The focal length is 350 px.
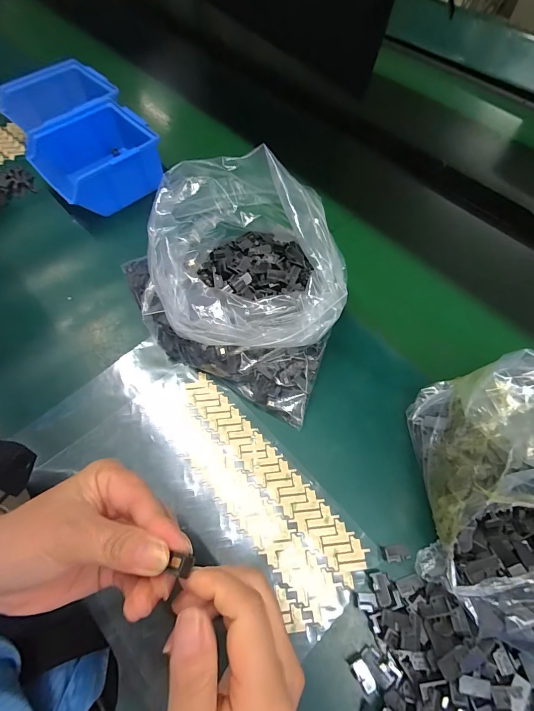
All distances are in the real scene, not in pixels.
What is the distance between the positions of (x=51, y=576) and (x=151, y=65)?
0.910 metres

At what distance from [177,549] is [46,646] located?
0.663ft

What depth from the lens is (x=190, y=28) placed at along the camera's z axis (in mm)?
725

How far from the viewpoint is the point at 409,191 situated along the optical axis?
1.771 ft

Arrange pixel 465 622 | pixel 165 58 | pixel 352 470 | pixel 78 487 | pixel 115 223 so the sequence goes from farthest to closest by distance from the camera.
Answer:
1. pixel 165 58
2. pixel 115 223
3. pixel 352 470
4. pixel 465 622
5. pixel 78 487

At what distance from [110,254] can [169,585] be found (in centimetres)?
37.8

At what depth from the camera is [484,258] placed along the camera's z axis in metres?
0.480

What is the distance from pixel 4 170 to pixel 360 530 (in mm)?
631

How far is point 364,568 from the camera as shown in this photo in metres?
0.276

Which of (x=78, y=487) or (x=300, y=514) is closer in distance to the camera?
(x=78, y=487)

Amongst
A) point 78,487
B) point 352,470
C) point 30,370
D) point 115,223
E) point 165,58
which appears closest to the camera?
point 78,487

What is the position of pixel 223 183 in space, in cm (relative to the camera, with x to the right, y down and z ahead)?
(-4.3, -17.1, 34.9)

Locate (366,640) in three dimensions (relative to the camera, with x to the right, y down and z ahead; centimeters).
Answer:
(7.2, 20.6, 25.4)

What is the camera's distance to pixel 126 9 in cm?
79.7

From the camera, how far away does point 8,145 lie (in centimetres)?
53.1

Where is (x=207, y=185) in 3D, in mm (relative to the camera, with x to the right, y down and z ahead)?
(-58, -164, 340)

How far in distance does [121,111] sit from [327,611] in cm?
59.9

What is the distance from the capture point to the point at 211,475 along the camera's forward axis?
1.015 feet

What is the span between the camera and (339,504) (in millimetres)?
295

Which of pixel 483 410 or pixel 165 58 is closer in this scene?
pixel 483 410

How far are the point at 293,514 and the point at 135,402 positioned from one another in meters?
0.181

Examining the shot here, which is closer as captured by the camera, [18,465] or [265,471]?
[18,465]

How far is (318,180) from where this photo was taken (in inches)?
25.23
